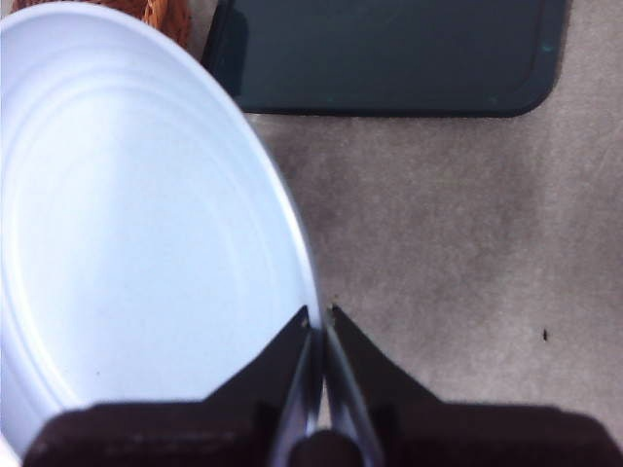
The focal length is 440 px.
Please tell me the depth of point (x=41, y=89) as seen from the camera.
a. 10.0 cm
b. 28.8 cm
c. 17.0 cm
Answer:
c. 17.0 cm
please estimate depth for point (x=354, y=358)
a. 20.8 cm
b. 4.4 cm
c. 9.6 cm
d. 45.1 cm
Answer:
c. 9.6 cm
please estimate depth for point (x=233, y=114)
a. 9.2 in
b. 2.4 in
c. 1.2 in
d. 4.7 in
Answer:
d. 4.7 in
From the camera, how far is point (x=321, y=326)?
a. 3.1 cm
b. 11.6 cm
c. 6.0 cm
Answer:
b. 11.6 cm
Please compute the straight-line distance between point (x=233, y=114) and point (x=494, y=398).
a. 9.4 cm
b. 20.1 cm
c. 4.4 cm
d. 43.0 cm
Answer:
b. 20.1 cm
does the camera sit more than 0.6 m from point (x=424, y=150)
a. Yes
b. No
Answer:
b. No
